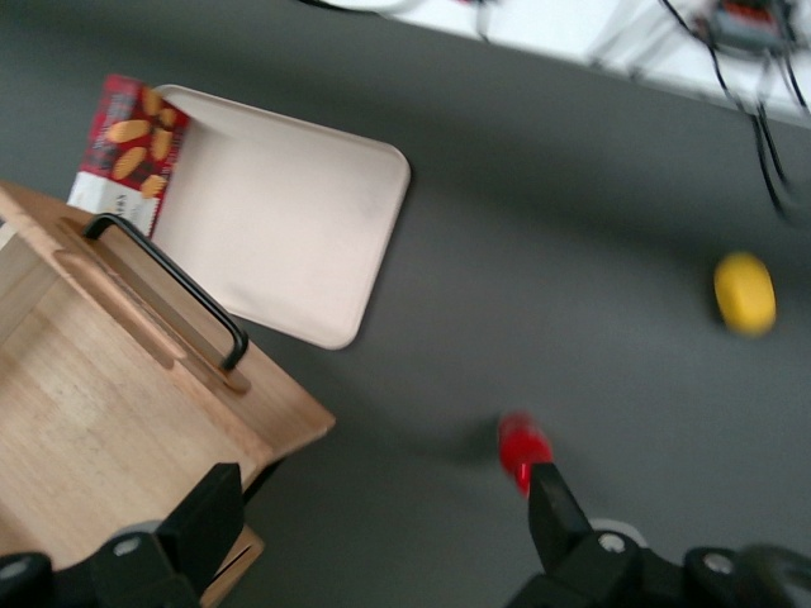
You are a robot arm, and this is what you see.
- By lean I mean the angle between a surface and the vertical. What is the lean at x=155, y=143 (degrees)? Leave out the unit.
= 6
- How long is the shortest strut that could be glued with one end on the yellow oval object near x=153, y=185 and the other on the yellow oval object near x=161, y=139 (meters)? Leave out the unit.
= 0.02
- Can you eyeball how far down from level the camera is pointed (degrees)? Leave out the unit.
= 82
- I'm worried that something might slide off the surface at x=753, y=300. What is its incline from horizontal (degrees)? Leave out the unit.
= 3
